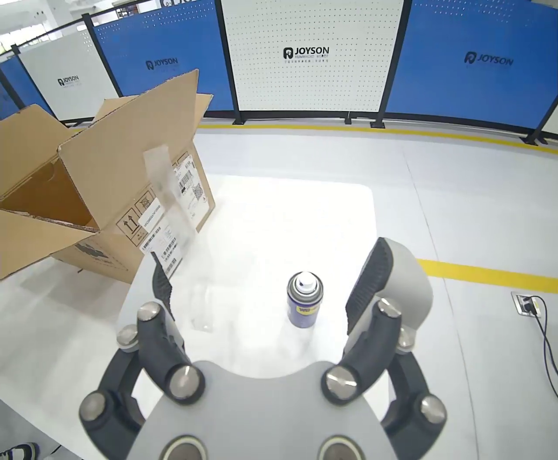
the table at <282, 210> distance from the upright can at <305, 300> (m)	0.251
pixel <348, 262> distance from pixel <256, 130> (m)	2.144
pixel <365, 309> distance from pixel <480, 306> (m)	1.254
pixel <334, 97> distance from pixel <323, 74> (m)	0.244
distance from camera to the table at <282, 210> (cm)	46.3
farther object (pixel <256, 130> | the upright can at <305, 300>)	pixel <256, 130>
